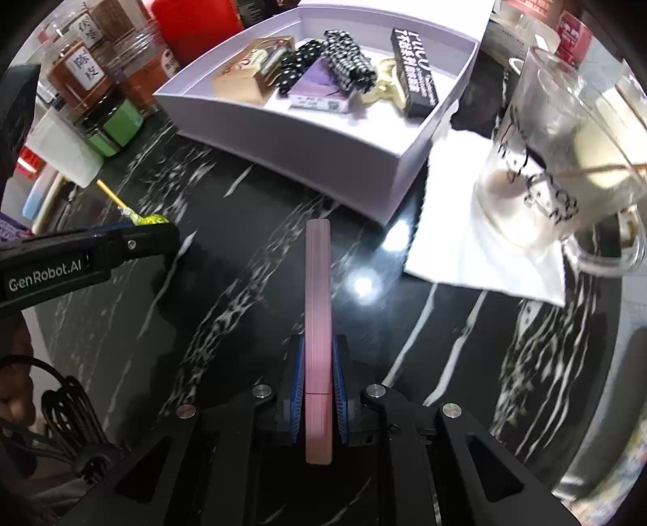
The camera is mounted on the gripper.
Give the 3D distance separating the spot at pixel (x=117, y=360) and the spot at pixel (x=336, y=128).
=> A string stretched from the spot at pixel (x=117, y=360) to the spot at pixel (x=336, y=128) would measure 21.8 cm.
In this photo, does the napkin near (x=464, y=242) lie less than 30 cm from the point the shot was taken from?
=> yep
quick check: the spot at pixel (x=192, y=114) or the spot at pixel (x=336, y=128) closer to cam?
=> Of the spot at pixel (x=192, y=114) and the spot at pixel (x=336, y=128), the camera is closer to the spot at pixel (x=336, y=128).
